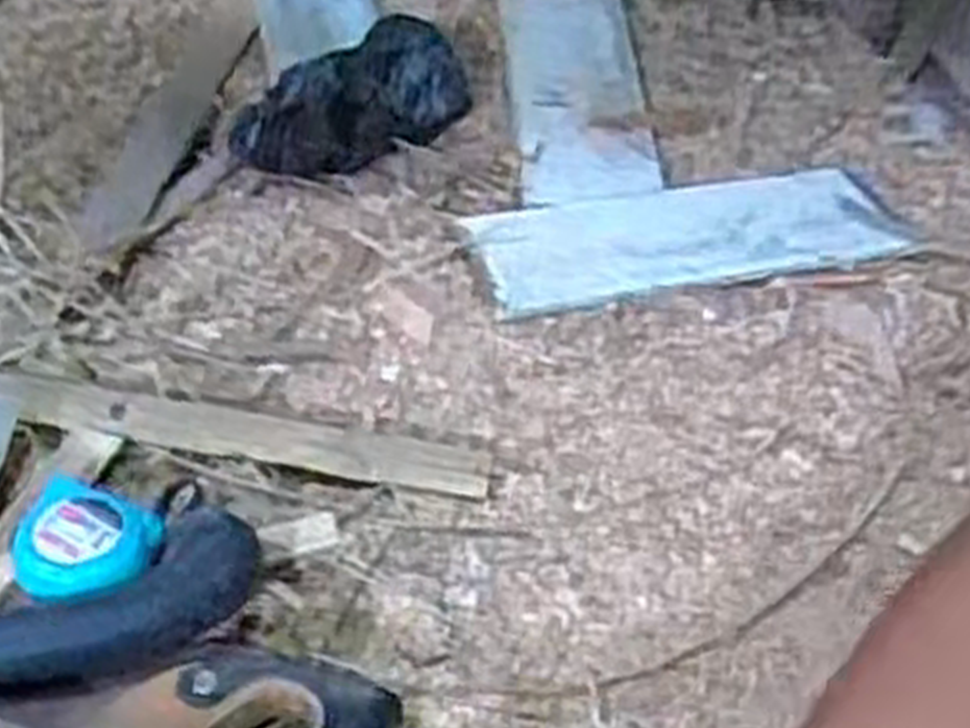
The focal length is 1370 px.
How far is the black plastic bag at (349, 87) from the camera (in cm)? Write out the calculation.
Edges: (235, 165), (453, 44)
Physical size ≈ 15.2 cm
Apparent size = √((453 - 235)² + (165 - 44)²) = 249 px
Distance from the camera = focal length · physical size / apparent size = 1370 · 15.2 / 249 = 83.6 cm
